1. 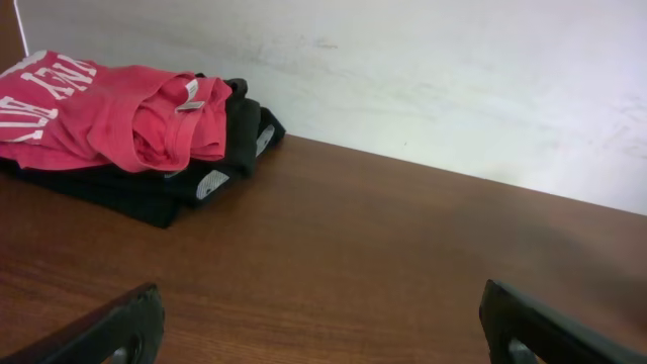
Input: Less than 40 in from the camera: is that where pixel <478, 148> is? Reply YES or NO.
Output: YES
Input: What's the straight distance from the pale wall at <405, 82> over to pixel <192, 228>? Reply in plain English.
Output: Best guess: 16.6 in.
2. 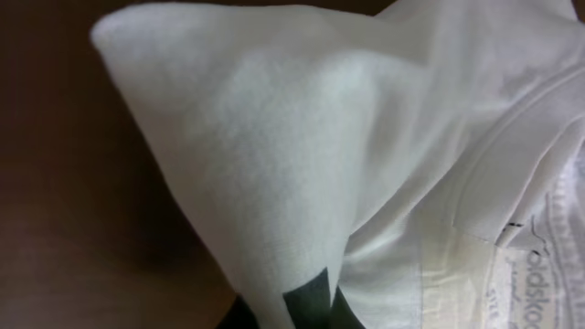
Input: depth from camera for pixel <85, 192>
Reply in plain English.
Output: 3.5 in from the camera.
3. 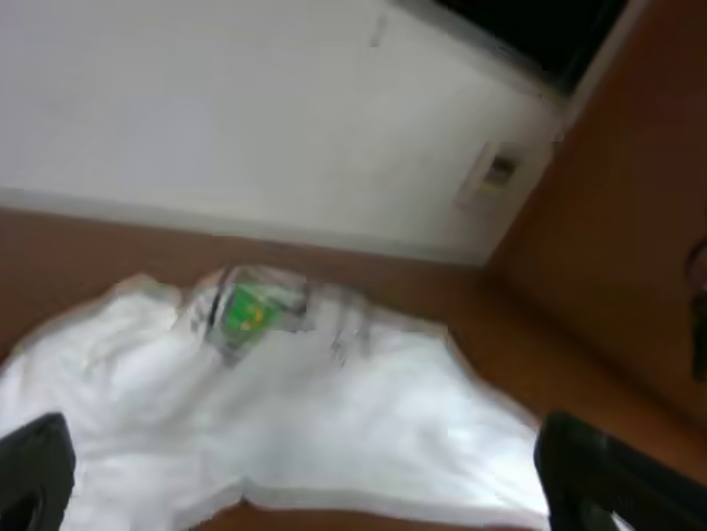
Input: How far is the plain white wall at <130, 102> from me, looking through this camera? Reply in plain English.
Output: It's about 21.7 in away.
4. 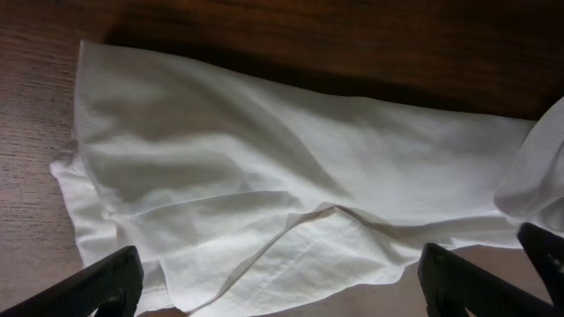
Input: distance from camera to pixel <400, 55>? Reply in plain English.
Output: I'd estimate 6.1 in.
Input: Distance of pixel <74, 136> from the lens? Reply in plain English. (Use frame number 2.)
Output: 3.4 in or so.
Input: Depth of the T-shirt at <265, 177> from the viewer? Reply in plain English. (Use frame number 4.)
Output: I'd estimate 6.0 in.
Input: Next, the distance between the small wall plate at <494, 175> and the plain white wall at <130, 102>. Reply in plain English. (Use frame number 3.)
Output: ~28.2 in
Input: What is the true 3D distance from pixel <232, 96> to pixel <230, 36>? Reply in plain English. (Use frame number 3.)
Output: My estimate is 2.9 in.
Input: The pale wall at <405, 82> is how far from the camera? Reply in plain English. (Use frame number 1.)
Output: About 22.4 in from the camera.
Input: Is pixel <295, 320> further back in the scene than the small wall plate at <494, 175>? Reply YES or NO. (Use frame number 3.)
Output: NO
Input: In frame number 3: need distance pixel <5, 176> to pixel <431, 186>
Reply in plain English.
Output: That's roughly 26.9 in.
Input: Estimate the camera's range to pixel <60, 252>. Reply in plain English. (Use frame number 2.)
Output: The depth is 3.4 in.
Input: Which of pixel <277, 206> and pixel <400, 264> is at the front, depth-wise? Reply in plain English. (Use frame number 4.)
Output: That would be pixel <277, 206>.
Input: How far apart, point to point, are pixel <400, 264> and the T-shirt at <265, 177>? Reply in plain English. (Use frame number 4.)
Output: Roughly 4.8 in.
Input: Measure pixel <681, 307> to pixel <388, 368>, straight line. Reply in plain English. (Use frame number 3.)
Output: The distance is about 24.3 in.
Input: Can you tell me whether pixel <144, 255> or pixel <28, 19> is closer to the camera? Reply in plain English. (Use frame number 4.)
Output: Pixel <28, 19> is closer to the camera.
